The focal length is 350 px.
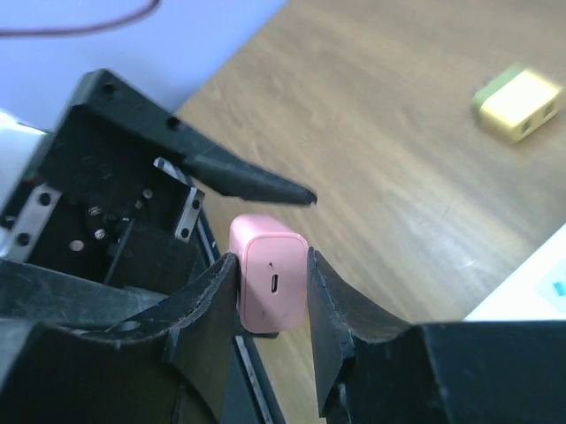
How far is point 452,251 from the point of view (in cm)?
25.5

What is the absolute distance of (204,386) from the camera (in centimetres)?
8.6

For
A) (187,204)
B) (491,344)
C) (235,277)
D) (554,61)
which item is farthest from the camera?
(554,61)

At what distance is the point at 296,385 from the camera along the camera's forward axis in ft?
0.91

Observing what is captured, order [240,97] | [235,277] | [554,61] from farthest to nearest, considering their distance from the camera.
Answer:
[240,97] > [554,61] > [235,277]

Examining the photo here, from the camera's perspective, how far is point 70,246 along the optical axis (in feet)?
0.52

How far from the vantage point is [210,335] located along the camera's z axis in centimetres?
9.3

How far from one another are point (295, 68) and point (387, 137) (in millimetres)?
203

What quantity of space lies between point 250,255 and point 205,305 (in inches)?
1.76

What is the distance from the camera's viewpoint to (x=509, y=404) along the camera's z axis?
2.9 centimetres

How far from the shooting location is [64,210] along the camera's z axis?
6.25 inches

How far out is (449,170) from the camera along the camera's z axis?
0.28m

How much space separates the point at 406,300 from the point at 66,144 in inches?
9.24

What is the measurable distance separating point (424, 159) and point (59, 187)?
267 mm

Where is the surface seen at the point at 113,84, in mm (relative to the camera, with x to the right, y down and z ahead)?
(-81, -62, 164)

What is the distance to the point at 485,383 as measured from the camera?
3.1cm

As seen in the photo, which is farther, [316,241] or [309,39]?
[309,39]

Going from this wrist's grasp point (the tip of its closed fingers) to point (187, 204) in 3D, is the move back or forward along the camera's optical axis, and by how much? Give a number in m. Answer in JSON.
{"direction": "forward", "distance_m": 0.065}

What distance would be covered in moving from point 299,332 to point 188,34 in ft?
1.80

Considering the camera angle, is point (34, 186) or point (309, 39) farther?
point (309, 39)

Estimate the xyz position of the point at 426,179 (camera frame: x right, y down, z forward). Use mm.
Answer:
(119, -29, 291)

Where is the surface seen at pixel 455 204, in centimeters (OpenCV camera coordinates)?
(13.2, -0.8, 26.8)

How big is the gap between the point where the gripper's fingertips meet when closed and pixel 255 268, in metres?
0.02

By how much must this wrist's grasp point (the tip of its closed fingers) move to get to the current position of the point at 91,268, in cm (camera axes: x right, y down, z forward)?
(-8.7, 0.6, 1.6)

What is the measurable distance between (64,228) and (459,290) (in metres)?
0.24

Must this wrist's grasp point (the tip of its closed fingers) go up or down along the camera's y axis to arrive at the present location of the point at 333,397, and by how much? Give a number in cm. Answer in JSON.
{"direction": "down", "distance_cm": 1.8}
